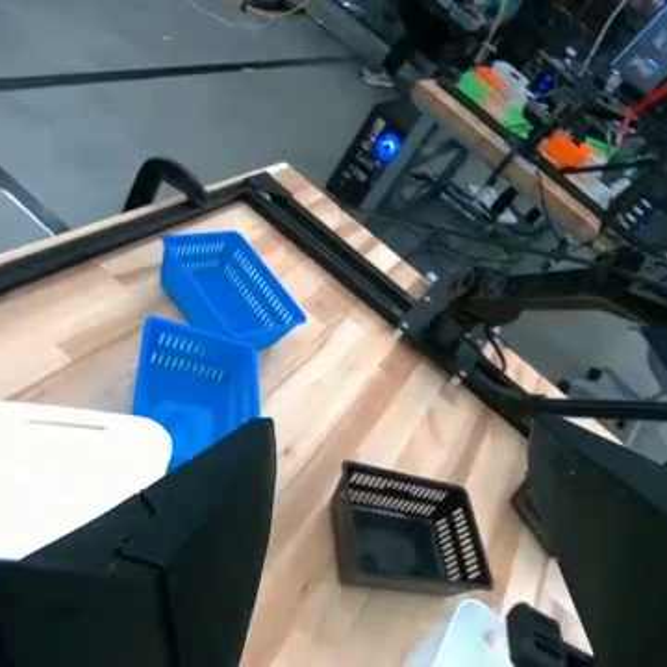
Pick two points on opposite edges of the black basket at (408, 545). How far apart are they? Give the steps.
Real span ≈ 11.5 cm
Edges: (406, 590), (420, 478)
Apparent span = √((420 - 406)² + (590 - 478)²) = 113 px
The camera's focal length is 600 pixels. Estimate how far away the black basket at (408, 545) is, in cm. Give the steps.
Distance from the camera = focal length × real span / apparent span = 600 × 11.5 / 113 = 61.1 cm
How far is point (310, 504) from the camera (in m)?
0.595
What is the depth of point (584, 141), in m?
2.267
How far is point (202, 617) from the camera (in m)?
0.069
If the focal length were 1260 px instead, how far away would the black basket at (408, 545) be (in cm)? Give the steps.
Distance from the camera = focal length × real span / apparent span = 1260 × 11.5 / 113 = 128.2 cm
